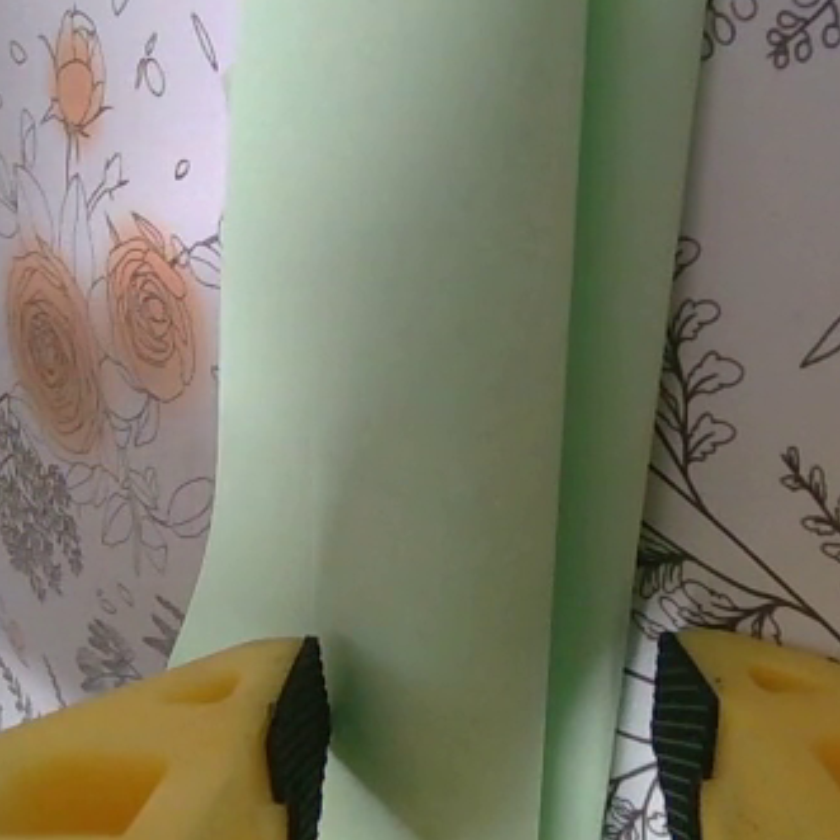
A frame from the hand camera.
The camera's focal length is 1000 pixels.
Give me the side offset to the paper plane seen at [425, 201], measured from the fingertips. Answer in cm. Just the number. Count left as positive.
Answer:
+0.6
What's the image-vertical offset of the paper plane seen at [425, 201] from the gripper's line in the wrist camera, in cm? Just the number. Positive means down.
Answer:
-4.6
